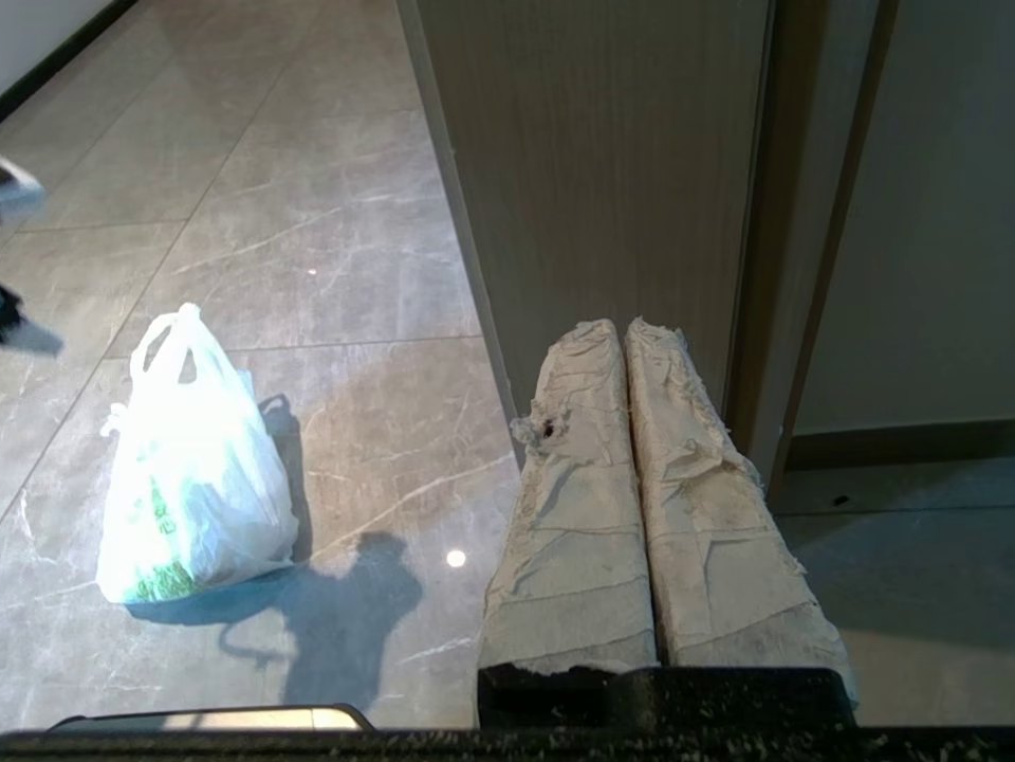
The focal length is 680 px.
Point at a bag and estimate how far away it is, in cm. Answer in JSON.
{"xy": [188, 476], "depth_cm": 77.6}
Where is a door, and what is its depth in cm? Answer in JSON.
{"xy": [603, 158], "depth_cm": 41.2}
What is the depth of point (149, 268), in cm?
135.9
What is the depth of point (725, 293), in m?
0.492
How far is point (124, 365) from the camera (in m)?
1.181
